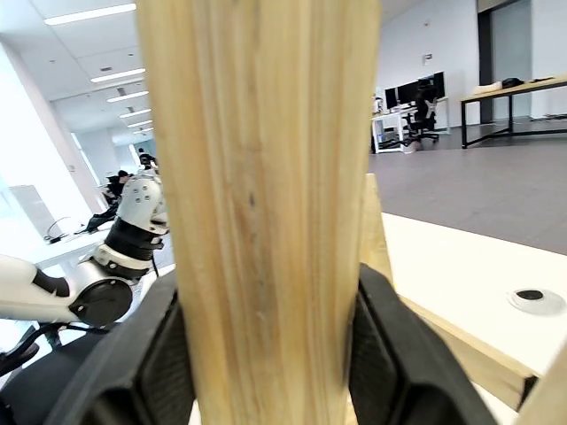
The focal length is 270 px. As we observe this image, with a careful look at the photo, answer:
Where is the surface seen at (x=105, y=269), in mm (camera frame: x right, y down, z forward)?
(-240, 45, 377)

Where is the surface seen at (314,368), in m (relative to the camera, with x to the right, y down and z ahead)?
(0.010, 0.036, 0.073)

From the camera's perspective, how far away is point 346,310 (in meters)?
0.069

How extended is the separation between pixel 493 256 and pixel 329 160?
1.738ft

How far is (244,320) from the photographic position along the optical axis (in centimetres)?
6.7

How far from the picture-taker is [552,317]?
321 mm

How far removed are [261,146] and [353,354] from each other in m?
0.057

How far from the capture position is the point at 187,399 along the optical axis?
0.227 feet

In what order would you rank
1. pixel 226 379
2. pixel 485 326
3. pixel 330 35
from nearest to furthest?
pixel 330 35 < pixel 226 379 < pixel 485 326

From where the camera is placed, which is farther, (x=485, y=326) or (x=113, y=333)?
(x=485, y=326)

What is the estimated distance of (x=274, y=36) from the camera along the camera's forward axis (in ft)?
0.163

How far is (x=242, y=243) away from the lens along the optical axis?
0.201 ft

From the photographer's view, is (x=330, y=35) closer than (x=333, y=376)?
Yes

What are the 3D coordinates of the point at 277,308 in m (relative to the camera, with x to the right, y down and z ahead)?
(0.000, 0.018, 0.067)

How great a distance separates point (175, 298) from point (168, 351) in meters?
0.013

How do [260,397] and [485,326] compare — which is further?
[485,326]

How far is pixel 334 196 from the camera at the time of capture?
6.2cm

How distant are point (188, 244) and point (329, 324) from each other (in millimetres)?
40

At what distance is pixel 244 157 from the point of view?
2.25 inches

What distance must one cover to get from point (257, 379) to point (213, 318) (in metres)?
0.022

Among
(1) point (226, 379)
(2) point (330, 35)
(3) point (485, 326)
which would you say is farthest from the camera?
(3) point (485, 326)

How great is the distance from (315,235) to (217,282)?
0.026 m

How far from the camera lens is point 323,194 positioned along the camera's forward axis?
6.1 cm
